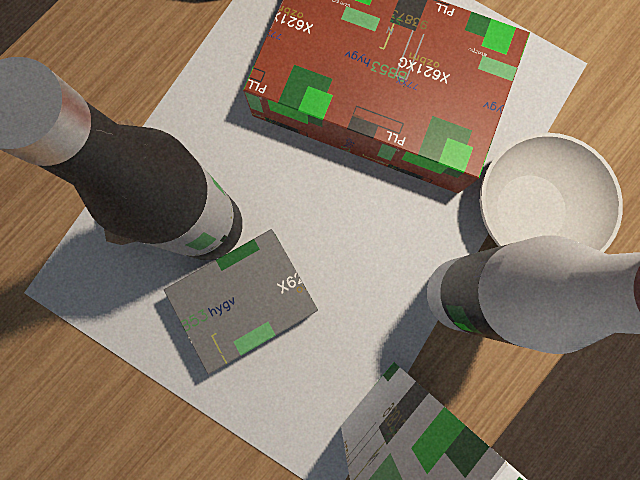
### In this picture, how far from the camera is the bowl located at (551, 192)? No need to be exact.
Approx. 36 cm.

### Find the depth of the box located at (389, 82). No need to be exact.
Approx. 33 cm.

### What's the additional depth of point (443, 164) compared with the bottle located at (115, 165)? No need to be exact.
Approx. 15 cm.

### Taking point (66, 136) as the reference, how far behind it is point (98, 288) in depth? No need to be exact.
Approx. 22 cm.

### What is the distance between the camera and point (261, 403)? No need to be exact.
Approx. 34 cm.

### From where this photo was taken, how far away is point (470, 322)? No need to be exact.
Approx. 27 cm.

### the depth at point (450, 92)? No need to be exact.
Approx. 32 cm.

